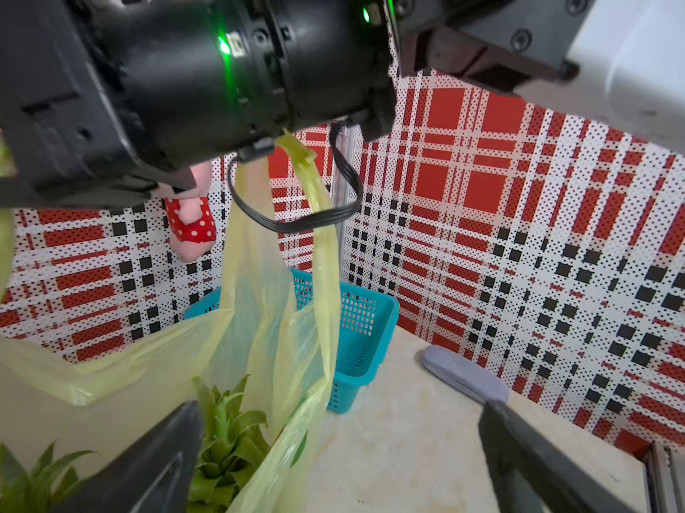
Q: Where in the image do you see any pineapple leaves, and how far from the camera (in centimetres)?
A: 236,431, 23.3 cm
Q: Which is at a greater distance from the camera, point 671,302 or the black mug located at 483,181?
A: There isn't a black mug in this view.
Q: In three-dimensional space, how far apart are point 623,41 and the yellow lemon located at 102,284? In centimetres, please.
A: I can't spot any yellow lemon.
